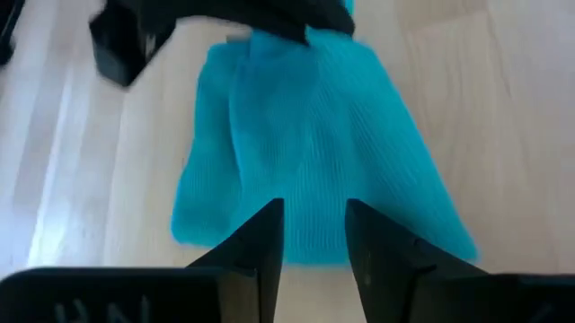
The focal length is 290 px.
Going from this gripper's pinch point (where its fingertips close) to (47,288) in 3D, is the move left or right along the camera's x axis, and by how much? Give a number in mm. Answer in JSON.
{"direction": "left", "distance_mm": 40}

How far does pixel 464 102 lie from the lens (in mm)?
151

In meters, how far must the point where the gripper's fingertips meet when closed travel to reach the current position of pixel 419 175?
0.046

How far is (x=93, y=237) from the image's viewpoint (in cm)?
22.9

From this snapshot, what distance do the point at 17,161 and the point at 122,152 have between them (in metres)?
0.153

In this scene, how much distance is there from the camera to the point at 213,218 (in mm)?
176

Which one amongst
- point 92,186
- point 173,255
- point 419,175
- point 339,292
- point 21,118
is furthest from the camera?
point 21,118

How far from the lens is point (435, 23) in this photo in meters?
0.168

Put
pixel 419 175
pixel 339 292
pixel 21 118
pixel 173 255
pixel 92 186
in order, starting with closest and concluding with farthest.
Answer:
pixel 419 175 < pixel 339 292 < pixel 173 255 < pixel 92 186 < pixel 21 118

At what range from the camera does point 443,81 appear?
0.158 meters

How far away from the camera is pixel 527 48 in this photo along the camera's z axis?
0.480 ft

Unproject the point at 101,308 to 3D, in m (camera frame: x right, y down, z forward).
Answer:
(-0.024, 0.018, 0.037)

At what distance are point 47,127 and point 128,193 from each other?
5.97 inches

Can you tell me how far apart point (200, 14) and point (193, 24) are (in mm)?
148

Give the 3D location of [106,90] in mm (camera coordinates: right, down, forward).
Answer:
(-173, -70, 272)

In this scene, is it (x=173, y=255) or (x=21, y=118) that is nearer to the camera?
(x=173, y=255)

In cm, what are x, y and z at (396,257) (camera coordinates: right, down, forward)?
(2.5, 2.2, 6.8)

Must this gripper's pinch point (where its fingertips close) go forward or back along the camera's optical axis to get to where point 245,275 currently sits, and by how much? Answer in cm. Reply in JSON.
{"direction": "back", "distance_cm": 5.9}

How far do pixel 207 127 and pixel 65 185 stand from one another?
16.7 cm

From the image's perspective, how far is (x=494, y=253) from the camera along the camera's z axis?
13.0 cm

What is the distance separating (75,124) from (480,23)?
335 millimetres

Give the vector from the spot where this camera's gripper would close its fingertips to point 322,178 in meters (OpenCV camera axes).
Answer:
(0.005, -0.012, 0.029)

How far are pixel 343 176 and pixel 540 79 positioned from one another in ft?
0.358

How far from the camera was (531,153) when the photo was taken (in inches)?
5.29

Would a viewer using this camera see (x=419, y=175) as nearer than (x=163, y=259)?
Yes

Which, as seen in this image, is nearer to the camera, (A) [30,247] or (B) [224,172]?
(B) [224,172]

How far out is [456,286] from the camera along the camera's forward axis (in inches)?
1.86
